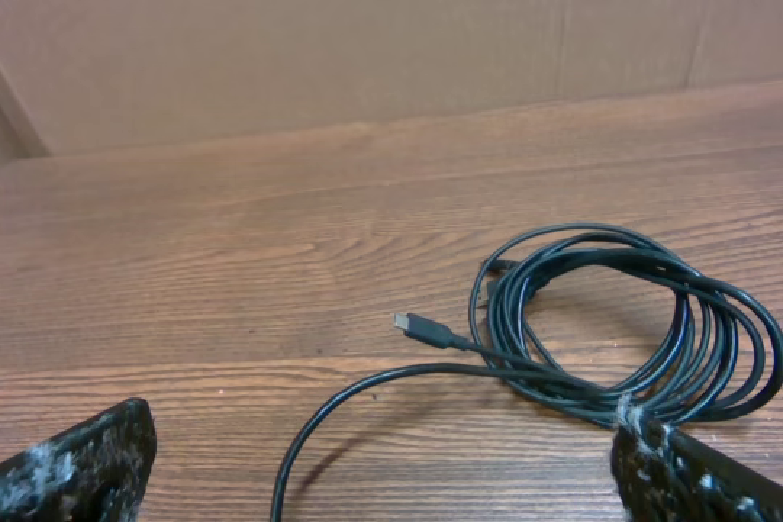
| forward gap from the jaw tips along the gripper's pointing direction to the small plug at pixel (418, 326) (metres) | 0.12 |
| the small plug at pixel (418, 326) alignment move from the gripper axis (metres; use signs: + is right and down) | 0.01, 0.05 |
